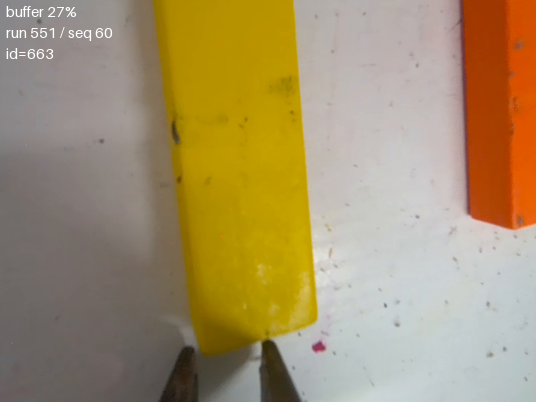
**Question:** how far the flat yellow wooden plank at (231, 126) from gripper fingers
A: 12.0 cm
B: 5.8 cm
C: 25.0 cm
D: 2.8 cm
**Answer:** B

